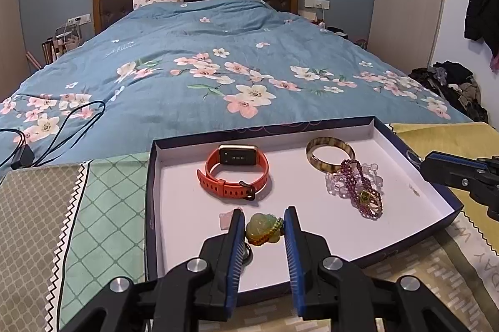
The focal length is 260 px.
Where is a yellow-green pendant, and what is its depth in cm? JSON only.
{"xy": [262, 234], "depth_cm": 11.9}
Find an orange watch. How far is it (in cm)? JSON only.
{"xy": [237, 174], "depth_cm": 27.5}
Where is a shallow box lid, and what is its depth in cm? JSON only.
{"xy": [406, 206], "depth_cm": 24.5}
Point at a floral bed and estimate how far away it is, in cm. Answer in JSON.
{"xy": [198, 65], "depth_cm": 67.2}
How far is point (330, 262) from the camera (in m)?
0.08
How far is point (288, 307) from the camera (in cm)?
16.3
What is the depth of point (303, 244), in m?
0.09
